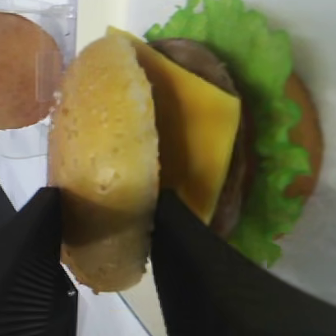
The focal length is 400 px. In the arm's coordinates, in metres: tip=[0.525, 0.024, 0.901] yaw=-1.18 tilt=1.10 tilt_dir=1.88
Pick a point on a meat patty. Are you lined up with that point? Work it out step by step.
Meat patty: at (199, 65)
Spot straight below the gripper: (109, 208)
Error right in the image ≈ -0.010 m, ignoring height (the point only appears right of the landing spot because of the viewpoint)
Error up in the image ≈ 0.040 m
Image right, in the arm's axes = (cos(yaw), sin(yaw)) = (cos(-1.18), sin(-1.18)) = (0.381, -0.925)
Image up, in the arm's axes = (-sin(yaw), cos(yaw)) = (0.925, 0.381)
Move = error right × image right + error up × image up = -0.010 × (0.381, -0.925) + 0.040 × (0.925, 0.381) = (0.033, 0.024) m
Goal = tip + move = (0.525, 0.024) + (0.033, 0.024) = (0.558, 0.048) m
Distance to move = √(0.033² + 0.024²) = 0.041 m
Lined up (within 0.02 m)? 0.041 ≥ 0.02, so no
